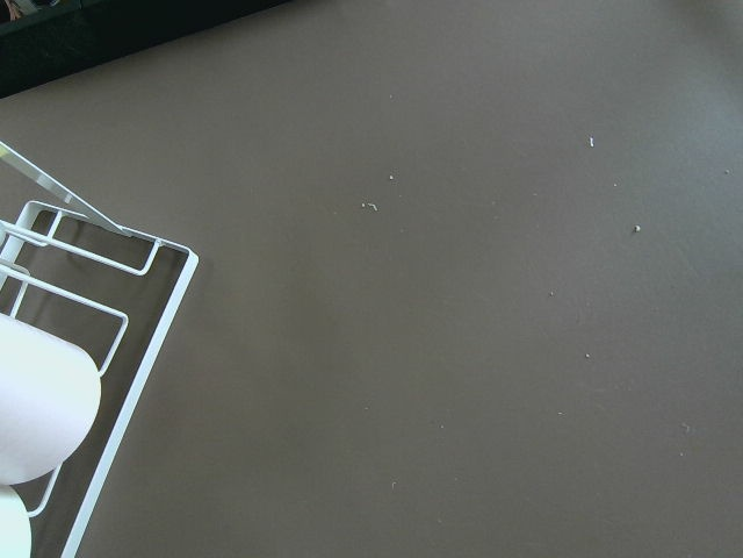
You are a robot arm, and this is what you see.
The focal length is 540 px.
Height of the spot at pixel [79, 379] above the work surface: 9.4 centimetres.
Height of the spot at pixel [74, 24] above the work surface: 3.8 centimetres.
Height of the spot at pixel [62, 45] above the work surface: 2.5 centimetres.
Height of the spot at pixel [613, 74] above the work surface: 0.0 centimetres.
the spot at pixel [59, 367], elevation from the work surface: 10.8 centimetres.
